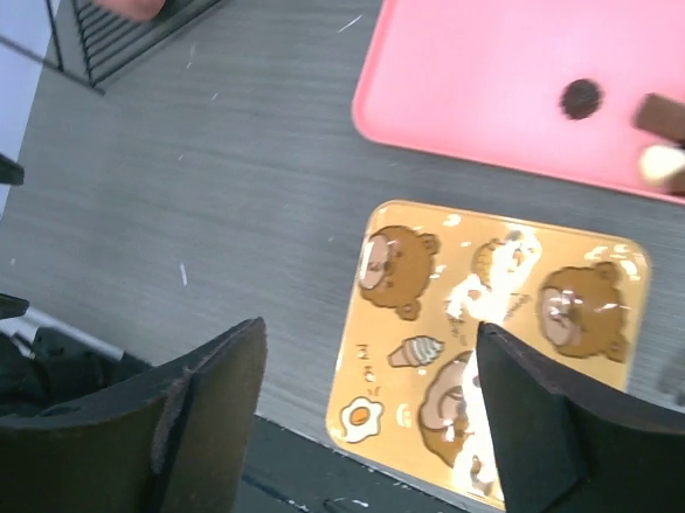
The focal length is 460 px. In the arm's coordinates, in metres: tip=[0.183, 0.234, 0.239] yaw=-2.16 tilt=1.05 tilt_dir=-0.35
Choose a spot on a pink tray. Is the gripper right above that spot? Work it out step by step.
Pink tray: pixel (465, 78)
Spot straight below the gripper: (466, 337)
Offset right in the picture ≈ -0.006 m
Offset up in the picture ≈ 0.212 m
Picture right, in the arm's axes = (cos(yaw), sin(yaw)) = (cos(-2.16), sin(-2.16)) = (-0.556, -0.831)
Picture up, in the arm's axes = (-sin(yaw), cos(yaw)) = (0.831, -0.556)
Move = offset right · picture right + offset up · picture up = -0.006 · (-0.556, -0.831) + 0.212 · (0.831, -0.556) = (0.180, -0.113) m
New position = tip + move = (0.183, 0.234) + (0.180, -0.113) = (0.363, 0.121) m
Length of the move = √(0.180² + (-0.113)²) = 0.213 m
Lined up (within 0.02 m)? 0.213 ≥ 0.02, so no
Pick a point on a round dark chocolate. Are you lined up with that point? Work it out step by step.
Round dark chocolate: pixel (580, 99)
Spot straight below the gripper: (466, 337)
Offset right in the picture ≈ 0.079 m
Offset up in the picture ≈ 0.172 m
Picture right, in the arm's axes = (cos(yaw), sin(yaw)) = (cos(-2.16), sin(-2.16)) = (-0.556, -0.831)
Picture up, in the arm's axes = (-sin(yaw), cos(yaw)) = (0.831, -0.556)
Move = offset right · picture right + offset up · picture up = 0.079 · (-0.556, -0.831) + 0.172 · (0.831, -0.556) = (0.099, -0.161) m
New position = tip + move = (0.183, 0.234) + (0.099, -0.161) = (0.282, 0.073) m
Length of the move = √(0.099² + (-0.161)²) = 0.189 m
Lined up (within 0.02 m)? 0.189 ≥ 0.02, so no
